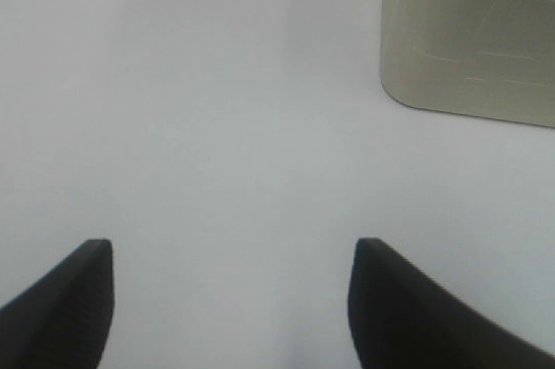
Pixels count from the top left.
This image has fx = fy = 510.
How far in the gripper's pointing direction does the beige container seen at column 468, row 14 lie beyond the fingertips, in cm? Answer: 22.7
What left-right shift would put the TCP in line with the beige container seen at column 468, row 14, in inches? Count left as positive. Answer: -6.1
